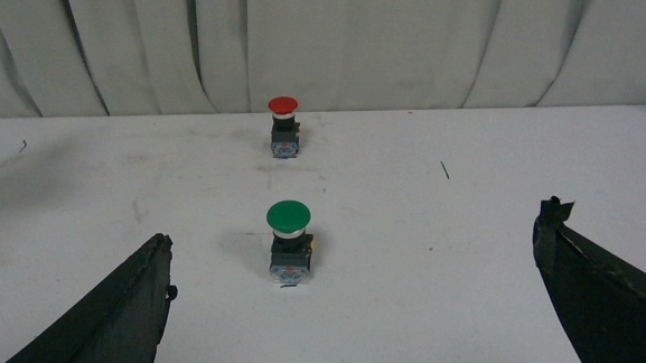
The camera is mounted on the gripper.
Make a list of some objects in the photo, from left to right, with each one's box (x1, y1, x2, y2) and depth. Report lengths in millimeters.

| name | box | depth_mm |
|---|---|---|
| green push button | [266, 201, 310, 234] | 378 |
| red push button | [268, 96, 298, 115] | 561 |

